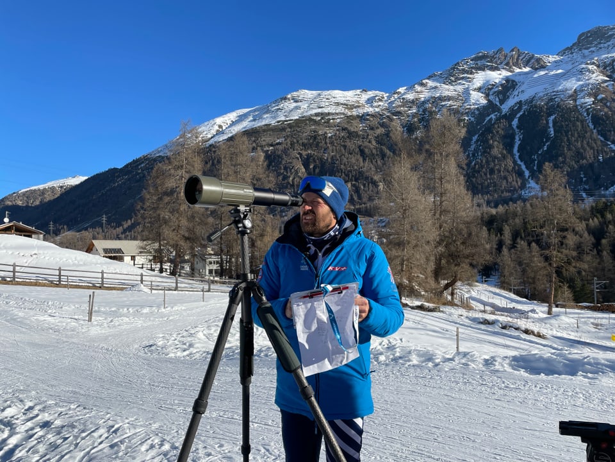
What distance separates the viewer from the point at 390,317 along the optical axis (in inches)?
69.7

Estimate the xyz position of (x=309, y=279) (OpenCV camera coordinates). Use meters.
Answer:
(0.01, 0.24, 1.96)

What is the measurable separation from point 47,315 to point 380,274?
1442 cm

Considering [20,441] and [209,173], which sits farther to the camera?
[209,173]

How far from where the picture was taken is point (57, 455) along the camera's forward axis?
3.23 meters

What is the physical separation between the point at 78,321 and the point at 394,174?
18232mm

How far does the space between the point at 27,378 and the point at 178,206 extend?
2485cm

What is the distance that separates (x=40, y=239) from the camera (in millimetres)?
45531

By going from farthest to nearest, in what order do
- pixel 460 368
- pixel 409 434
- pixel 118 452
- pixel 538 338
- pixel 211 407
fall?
pixel 538 338 → pixel 460 368 → pixel 211 407 → pixel 409 434 → pixel 118 452

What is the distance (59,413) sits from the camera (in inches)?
162

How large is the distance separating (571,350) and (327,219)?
9157 millimetres

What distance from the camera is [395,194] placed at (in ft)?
78.3

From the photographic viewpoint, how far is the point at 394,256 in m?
22.3

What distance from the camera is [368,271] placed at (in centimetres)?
194

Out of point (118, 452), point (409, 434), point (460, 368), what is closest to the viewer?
point (118, 452)

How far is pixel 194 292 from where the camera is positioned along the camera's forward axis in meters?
22.8

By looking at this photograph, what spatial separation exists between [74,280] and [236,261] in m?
11.4

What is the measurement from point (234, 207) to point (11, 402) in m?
4.43

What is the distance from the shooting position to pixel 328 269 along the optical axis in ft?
6.32

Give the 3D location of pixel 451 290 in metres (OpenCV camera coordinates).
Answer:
(9.46, 3.94, 26.08)

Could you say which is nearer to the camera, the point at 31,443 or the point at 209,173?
the point at 31,443

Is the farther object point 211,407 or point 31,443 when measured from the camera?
point 211,407

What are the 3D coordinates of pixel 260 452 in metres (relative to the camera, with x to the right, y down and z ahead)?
(-0.41, 1.90, 3.42)
